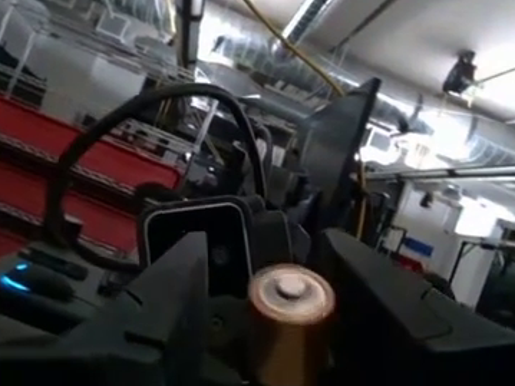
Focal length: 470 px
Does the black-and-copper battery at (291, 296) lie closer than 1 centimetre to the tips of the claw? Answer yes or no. No
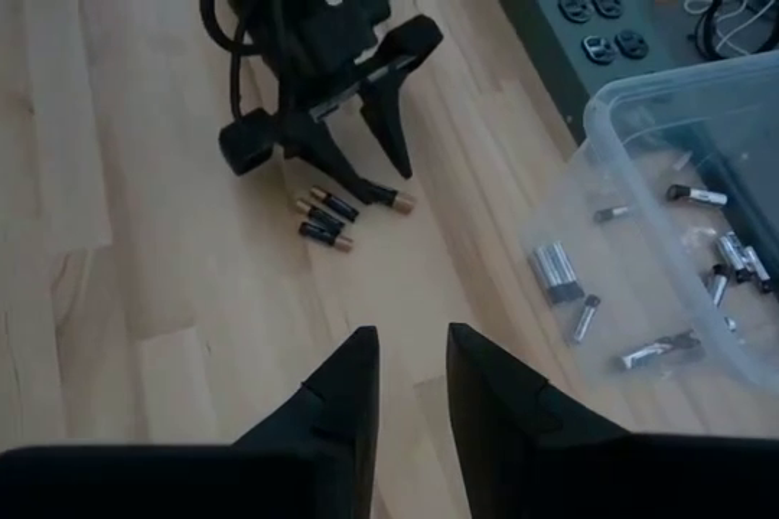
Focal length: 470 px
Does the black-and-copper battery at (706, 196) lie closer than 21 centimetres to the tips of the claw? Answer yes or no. No
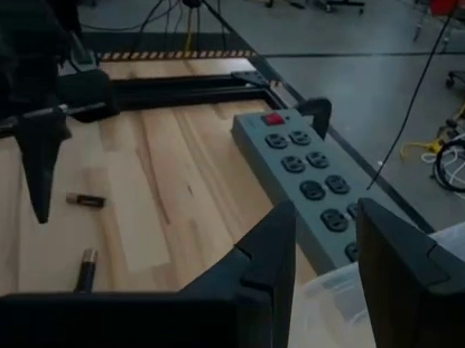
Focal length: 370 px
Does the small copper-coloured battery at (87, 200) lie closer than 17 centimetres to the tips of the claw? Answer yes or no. No
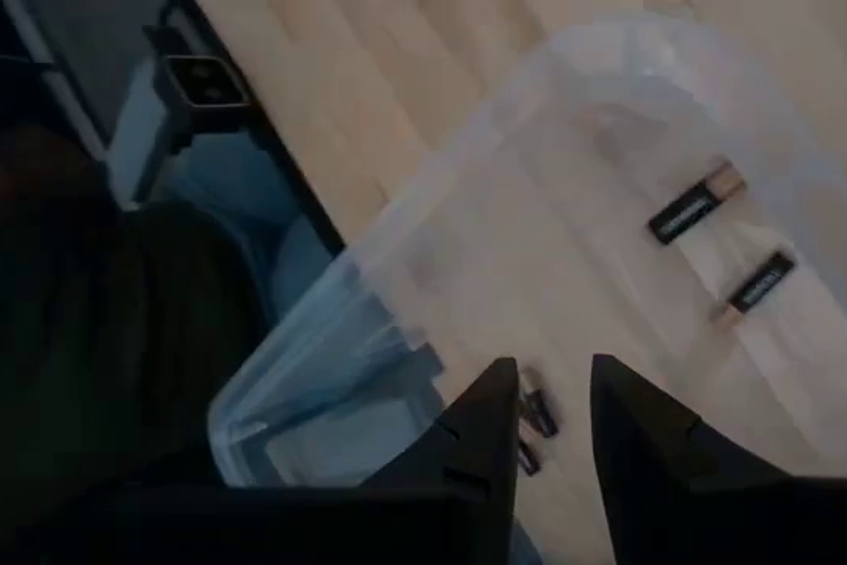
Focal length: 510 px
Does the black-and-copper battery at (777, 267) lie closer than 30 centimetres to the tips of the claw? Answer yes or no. Yes
